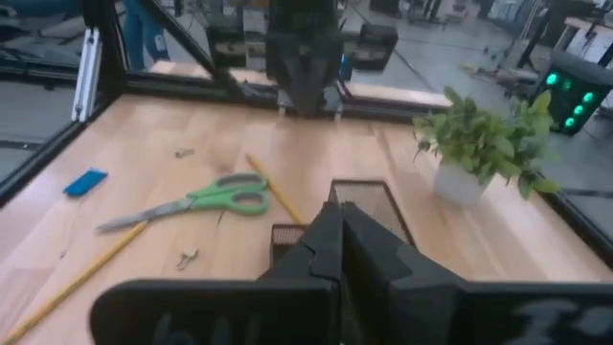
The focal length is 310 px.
Given the surface at (562, 209) and the surface at (566, 70), return the one farther from the camera. Answer: The surface at (566, 70).
What depth would a depth sensor at the camera report for the surface at (465, 211)? Answer: About 430 mm.
Order the surface at (399, 265) and the surface at (293, 161) by distance to the camera: which is closest? Answer: The surface at (399, 265).
Am I right that the surface at (471, 69) is closer to the camera than the surface at (429, 185), or not? Answer: No.
what is distance between the surface at (399, 265) and the surface at (429, 185) Answer: About 437 mm.
How far does the surface at (566, 70) sit from the surface at (562, 209)? Answer: About 3376 mm.
Work out how far the surface at (471, 69) is from the surface at (293, 161). Answer: About 4247 mm.
